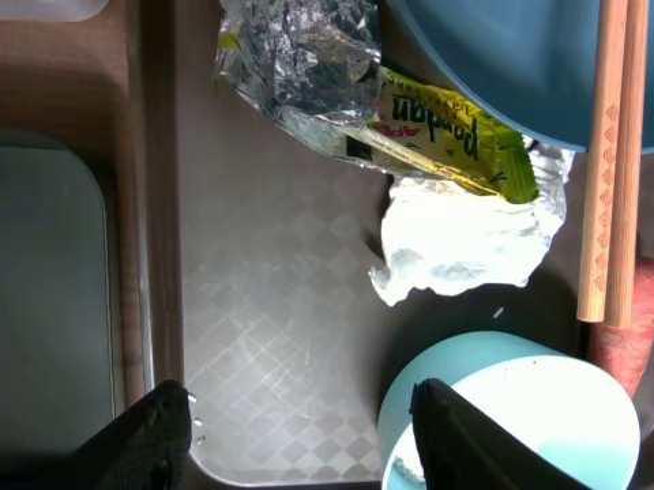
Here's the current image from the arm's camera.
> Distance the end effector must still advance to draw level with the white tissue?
0.089 m
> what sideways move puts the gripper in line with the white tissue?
right: 0.067 m
